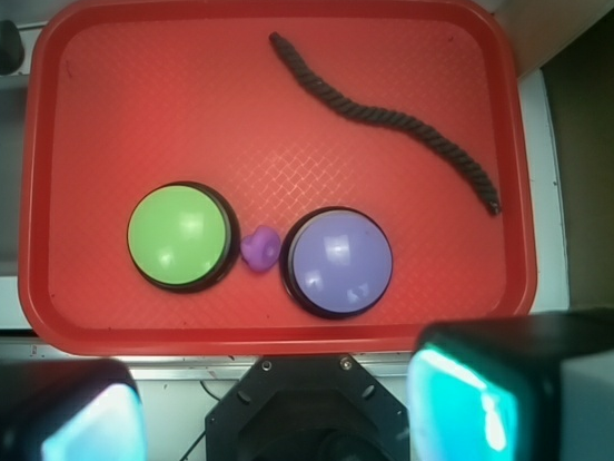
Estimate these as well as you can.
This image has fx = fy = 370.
point x=226, y=97 depth: 13 inches
viewer distance to point x=49, y=282: 11 inches
point x=130, y=82 z-depth: 12 inches
point x=216, y=217 range from camera: 11 inches
point x=364, y=148 depth from viewpoint: 13 inches
measured depth of point x=496, y=286: 13 inches
